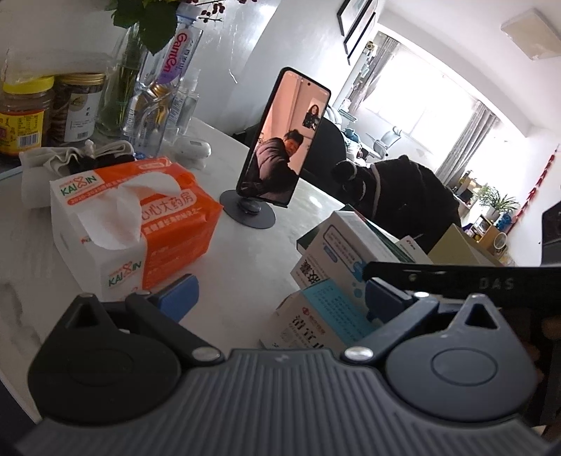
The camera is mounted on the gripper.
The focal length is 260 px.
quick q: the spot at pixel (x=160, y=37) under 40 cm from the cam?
Yes.
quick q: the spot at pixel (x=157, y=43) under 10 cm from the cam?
No.
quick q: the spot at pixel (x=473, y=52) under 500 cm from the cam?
Yes.
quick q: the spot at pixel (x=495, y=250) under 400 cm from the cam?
Yes.
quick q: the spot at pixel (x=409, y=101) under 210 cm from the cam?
No.
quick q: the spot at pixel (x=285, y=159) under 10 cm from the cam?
No.
